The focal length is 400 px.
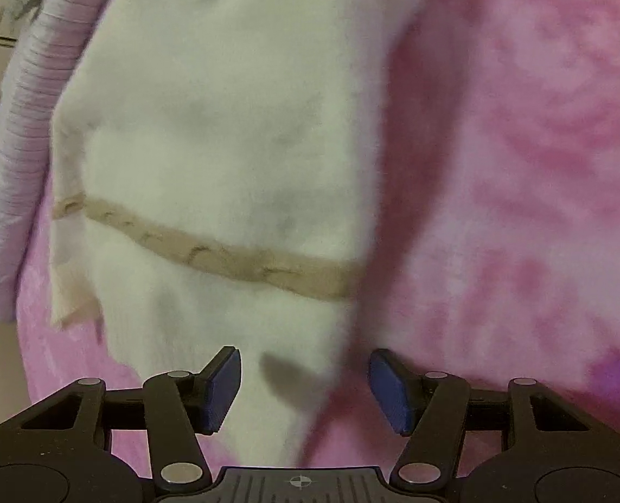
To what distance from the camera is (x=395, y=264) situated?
0.501 ft

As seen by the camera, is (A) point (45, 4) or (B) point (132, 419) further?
(A) point (45, 4)

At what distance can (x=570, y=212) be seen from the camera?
0.108 m

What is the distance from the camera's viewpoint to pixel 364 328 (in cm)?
16.2

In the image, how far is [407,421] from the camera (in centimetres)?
9.0

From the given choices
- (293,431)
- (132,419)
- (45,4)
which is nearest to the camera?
(132,419)

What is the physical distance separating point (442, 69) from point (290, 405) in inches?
6.32

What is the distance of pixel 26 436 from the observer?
54 millimetres

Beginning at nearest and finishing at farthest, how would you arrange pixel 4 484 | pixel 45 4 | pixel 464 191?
pixel 4 484 → pixel 464 191 → pixel 45 4

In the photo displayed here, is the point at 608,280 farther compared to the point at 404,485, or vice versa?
the point at 608,280

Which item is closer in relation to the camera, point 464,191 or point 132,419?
point 132,419

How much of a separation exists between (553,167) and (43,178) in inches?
34.08

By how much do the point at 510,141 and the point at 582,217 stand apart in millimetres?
36

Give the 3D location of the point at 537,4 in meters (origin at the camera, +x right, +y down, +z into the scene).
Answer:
(0.085, -0.092, 0.110)

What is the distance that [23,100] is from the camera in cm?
55.9

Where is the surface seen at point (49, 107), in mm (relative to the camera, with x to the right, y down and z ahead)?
(-481, -269, 592)

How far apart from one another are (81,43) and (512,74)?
70.4cm

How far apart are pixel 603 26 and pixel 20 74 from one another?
807 millimetres

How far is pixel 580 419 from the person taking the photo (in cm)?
6.4

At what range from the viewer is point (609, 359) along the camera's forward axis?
0.097 metres

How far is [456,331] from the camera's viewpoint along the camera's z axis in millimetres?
135

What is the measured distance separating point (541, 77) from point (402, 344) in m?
0.113

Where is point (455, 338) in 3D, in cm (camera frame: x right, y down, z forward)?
(5.3, 3.1, 13.6)
